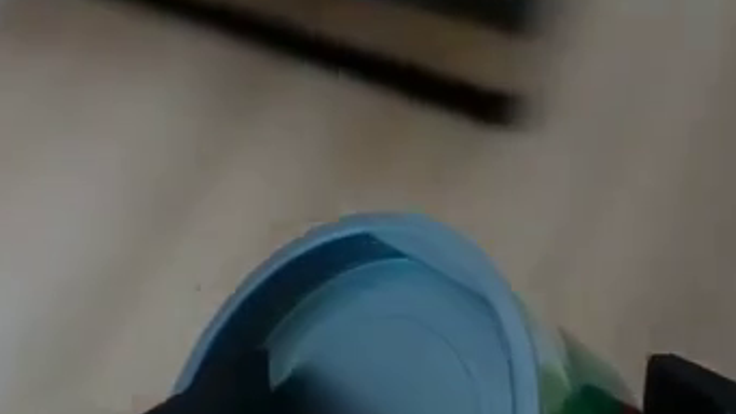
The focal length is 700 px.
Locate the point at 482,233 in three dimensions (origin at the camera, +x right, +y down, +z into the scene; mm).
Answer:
(28, 7, 169)

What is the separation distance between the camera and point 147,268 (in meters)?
0.171

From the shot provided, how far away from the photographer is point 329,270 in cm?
10.6

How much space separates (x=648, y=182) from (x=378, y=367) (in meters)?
0.107

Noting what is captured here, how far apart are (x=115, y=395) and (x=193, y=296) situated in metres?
0.028

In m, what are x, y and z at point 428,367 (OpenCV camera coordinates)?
(0.008, 0.022, 0.093)

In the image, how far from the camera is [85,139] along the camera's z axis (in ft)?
0.628

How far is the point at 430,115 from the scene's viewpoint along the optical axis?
0.188 metres

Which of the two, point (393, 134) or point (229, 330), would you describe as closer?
point (229, 330)

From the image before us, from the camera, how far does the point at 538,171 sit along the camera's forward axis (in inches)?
6.97

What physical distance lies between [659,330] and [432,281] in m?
0.083

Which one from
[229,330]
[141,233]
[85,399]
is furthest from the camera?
[141,233]

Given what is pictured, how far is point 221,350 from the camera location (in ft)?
0.356

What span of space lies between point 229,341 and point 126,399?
61mm

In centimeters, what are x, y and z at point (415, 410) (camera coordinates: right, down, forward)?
(0.6, 2.7, 9.2)

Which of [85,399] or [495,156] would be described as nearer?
[85,399]

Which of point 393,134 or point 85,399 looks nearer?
point 85,399

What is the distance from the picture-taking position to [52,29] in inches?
8.33

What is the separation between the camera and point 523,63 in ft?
0.637

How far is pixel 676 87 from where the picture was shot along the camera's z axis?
0.187 meters

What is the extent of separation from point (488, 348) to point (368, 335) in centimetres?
1.9

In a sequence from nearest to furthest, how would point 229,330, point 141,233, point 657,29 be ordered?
point 229,330
point 141,233
point 657,29

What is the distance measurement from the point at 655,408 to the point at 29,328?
138 mm
